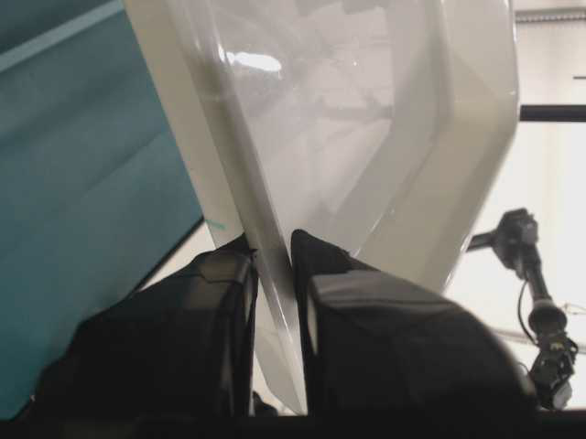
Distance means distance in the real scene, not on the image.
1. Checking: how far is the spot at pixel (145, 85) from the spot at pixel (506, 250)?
80.9 cm.
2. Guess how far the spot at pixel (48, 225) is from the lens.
56.6 cm.
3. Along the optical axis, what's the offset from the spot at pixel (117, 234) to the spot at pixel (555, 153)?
97.9 cm.
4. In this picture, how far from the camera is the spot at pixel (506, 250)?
115.5 cm.
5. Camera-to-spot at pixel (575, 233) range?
176.1 cm.
